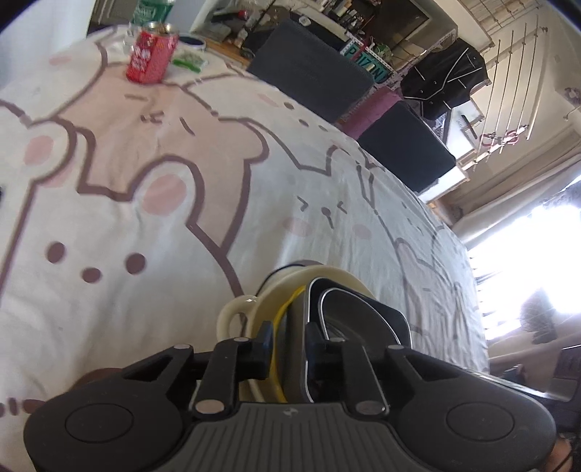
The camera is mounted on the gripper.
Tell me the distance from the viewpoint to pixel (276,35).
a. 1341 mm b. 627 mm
b. 627 mm
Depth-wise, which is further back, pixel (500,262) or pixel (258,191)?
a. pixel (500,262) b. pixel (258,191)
a. pixel (500,262)
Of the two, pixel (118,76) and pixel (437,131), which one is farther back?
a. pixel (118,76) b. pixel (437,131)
b. pixel (437,131)
